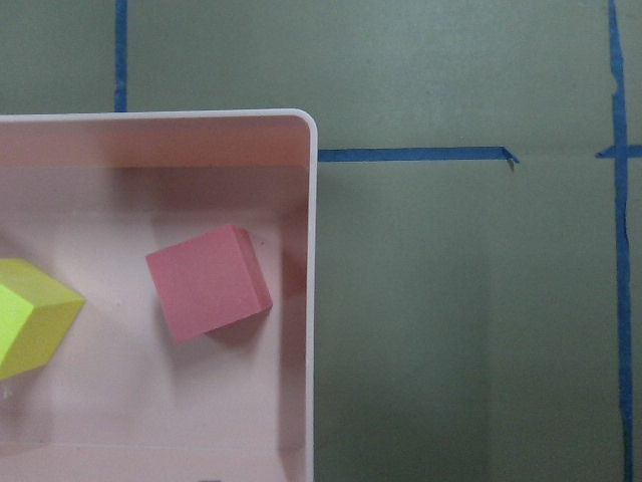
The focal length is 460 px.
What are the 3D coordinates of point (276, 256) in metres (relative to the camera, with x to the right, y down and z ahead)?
(-0.036, 0.013, 0.365)

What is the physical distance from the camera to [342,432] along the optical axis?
357 mm

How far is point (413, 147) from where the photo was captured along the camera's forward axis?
367 millimetres

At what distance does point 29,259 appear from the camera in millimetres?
374

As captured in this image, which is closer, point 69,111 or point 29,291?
point 29,291

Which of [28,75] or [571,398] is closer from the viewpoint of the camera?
[571,398]

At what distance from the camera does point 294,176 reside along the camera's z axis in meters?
0.37

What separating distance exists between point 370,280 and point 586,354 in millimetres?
173

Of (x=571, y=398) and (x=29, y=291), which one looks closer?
(x=29, y=291)

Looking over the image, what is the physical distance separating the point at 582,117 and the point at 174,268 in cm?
32.7

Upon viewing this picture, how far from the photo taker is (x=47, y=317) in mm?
333

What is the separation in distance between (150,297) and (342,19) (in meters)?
0.27

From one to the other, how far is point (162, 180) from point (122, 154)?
40 millimetres

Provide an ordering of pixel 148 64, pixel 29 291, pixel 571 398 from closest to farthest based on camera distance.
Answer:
pixel 29 291 → pixel 571 398 → pixel 148 64

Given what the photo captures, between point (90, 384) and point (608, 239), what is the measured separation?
1.376 feet

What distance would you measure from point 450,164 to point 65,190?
31.0 centimetres

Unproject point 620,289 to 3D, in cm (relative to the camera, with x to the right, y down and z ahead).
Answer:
(22.8, 3.8, 35.4)

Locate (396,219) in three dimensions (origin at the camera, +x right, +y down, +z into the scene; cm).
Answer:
(5.8, -1.6, 36.4)

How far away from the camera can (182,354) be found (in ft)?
1.20

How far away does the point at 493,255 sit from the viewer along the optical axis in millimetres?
360

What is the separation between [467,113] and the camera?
36.6cm

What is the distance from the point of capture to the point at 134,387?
0.36 m

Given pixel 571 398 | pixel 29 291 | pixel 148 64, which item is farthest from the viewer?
pixel 148 64
